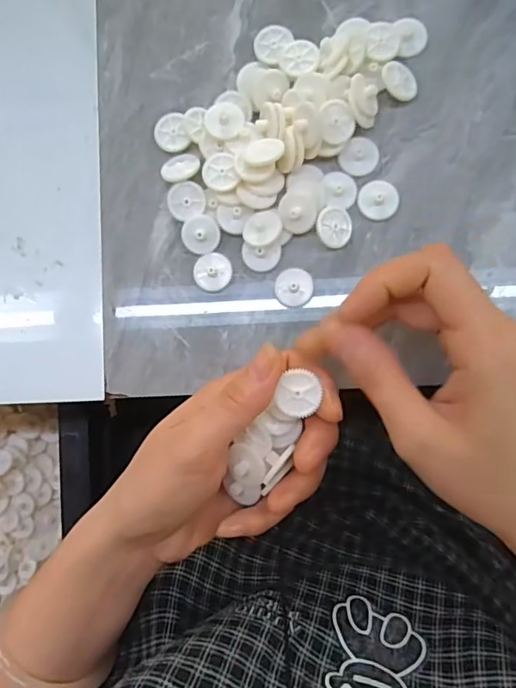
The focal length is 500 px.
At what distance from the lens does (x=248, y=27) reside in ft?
0.950

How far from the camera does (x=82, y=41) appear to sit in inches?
11.77

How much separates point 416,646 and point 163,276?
0.767 feet

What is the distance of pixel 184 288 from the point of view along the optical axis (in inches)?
11.28

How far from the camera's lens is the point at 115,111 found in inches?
11.58

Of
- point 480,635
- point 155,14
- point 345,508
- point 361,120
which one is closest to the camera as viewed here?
point 480,635

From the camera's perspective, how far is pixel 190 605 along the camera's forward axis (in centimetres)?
28.2

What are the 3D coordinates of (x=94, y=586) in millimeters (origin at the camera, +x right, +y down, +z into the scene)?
(-79, 117, 242)

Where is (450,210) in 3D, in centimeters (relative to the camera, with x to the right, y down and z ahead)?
(10.4, -7.2, 27.2)

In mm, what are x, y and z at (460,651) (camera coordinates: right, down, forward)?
(96, 146, 238)

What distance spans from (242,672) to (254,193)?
23.0cm

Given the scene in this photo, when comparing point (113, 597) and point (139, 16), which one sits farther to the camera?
point (139, 16)

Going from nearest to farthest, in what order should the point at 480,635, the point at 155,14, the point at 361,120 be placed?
1. the point at 480,635
2. the point at 361,120
3. the point at 155,14

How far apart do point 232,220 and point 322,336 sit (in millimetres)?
96

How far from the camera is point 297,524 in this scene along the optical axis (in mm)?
327

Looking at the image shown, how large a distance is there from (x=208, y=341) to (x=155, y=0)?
0.205 m

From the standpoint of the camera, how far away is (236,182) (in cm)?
27.1

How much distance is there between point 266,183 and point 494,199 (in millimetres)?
123

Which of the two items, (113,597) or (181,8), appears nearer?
(113,597)

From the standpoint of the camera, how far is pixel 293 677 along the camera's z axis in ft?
0.725

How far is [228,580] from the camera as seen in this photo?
307 mm

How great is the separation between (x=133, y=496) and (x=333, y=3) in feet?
0.940

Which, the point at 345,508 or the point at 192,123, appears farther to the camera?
the point at 345,508
